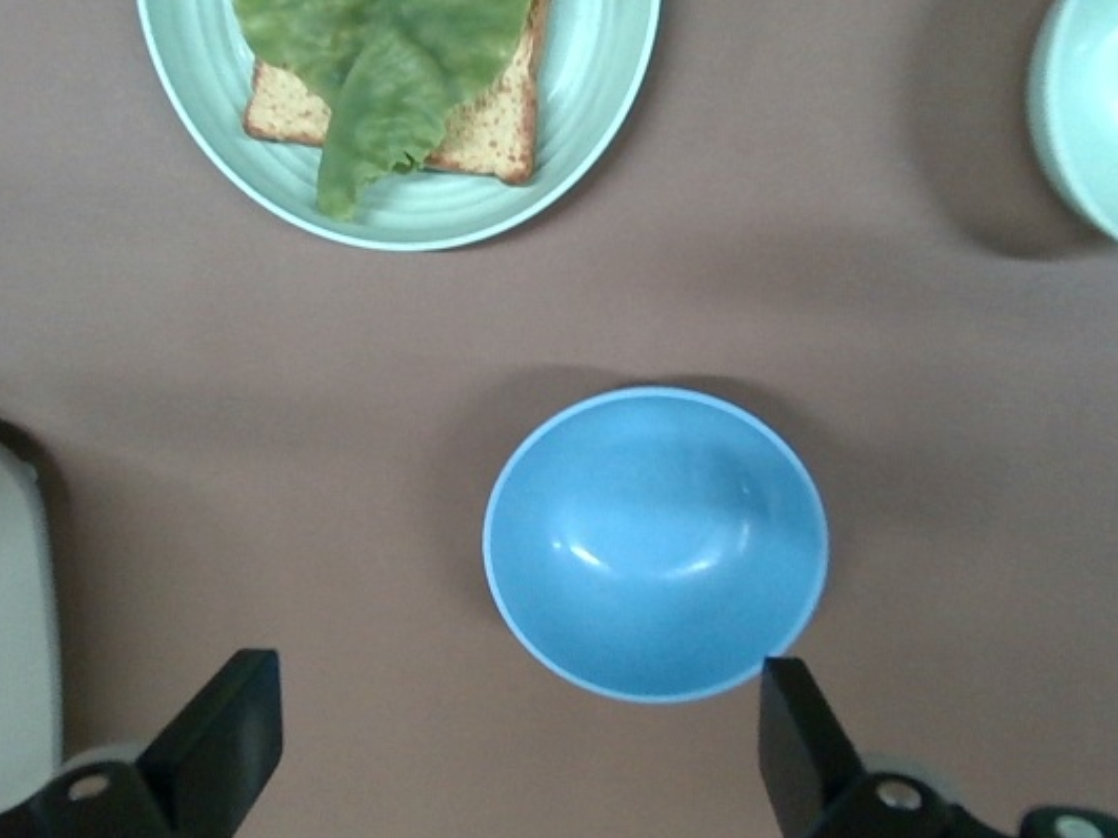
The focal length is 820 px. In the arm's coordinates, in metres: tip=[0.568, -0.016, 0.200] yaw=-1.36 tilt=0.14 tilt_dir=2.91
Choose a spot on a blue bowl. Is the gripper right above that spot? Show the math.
Blue bowl: at (655, 542)
Spot straight below the gripper: (574, 446)
Error right in the image ≈ 0.033 m
Error up in the image ≈ -0.050 m
Image right, in the arm's axes = (cos(yaw), sin(yaw)) = (cos(-1.36), sin(-1.36)) = (0.209, -0.978)
Image up, in the arm's axes = (-sin(yaw), cos(yaw)) = (0.978, 0.209)
Move = error right * image right + error up * image up = 0.033 * (0.209, -0.978) + (-0.050) * (0.978, 0.209) = (-0.042, -0.043) m
New position = tip + move = (0.568, -0.016) + (-0.042, -0.043) = (0.526, -0.059) m
Length of the move = sqrt((-0.042)^2 + (-0.043)^2) = 0.060 m
Lined up (within 0.02 m)? 0.060 >= 0.02, so no
